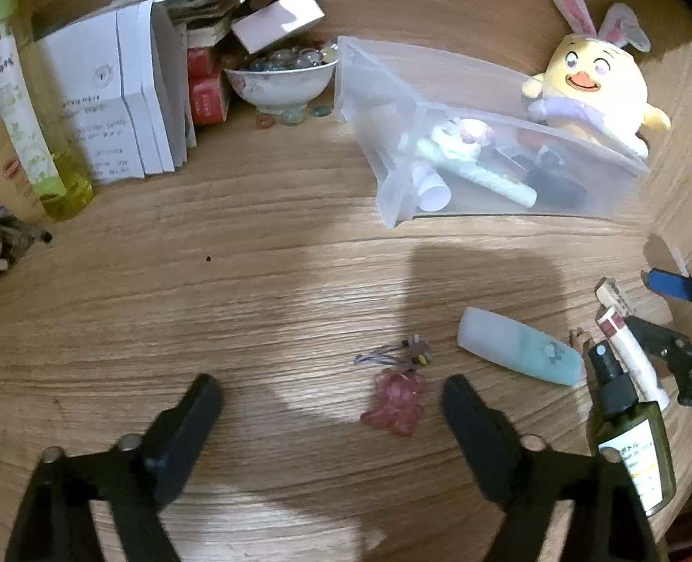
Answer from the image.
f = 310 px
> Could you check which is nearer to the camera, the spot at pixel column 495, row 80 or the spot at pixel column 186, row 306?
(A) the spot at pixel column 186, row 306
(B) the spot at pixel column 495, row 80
(A)
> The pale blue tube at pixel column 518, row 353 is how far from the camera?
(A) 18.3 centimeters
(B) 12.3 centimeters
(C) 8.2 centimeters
(B)
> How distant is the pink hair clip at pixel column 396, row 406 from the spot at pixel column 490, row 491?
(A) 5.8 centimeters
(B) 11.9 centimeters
(A)
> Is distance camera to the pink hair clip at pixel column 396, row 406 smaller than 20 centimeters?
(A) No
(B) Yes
(B)
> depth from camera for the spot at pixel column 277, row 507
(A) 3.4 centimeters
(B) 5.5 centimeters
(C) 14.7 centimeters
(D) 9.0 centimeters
(D)
